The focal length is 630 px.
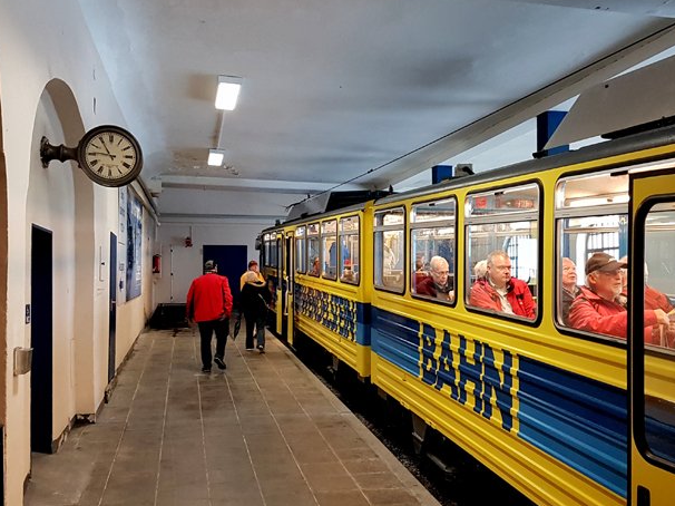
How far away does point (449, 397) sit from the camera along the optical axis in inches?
182

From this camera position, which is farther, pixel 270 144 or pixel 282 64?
pixel 270 144

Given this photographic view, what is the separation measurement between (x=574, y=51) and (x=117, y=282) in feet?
19.0

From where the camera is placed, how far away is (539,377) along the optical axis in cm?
341

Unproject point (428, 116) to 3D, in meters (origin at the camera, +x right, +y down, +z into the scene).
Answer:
(1.28, -1.92, 8.88)

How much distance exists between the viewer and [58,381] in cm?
543

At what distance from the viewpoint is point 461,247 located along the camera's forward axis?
175 inches

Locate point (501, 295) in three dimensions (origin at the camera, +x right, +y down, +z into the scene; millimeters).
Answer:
(1068, 278, 4057)

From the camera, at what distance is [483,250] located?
423cm

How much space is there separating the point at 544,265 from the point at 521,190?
0.53 meters

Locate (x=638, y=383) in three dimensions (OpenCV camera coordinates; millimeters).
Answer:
(1189, 516, 2432)

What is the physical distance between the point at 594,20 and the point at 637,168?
295 centimetres

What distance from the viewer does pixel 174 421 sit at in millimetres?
6387

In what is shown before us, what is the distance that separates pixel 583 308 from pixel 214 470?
313 centimetres

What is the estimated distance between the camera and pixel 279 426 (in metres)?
6.17

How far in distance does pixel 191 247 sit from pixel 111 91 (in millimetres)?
13264

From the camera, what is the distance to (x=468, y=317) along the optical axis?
433cm

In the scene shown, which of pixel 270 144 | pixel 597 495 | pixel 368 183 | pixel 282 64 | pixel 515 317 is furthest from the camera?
pixel 368 183

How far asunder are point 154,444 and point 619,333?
423 cm

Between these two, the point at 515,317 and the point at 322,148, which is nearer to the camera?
the point at 515,317

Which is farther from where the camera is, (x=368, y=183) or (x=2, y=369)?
(x=368, y=183)

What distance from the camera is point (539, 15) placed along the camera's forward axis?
5057mm

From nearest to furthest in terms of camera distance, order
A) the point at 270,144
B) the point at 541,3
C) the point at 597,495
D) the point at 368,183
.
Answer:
1. the point at 597,495
2. the point at 541,3
3. the point at 270,144
4. the point at 368,183
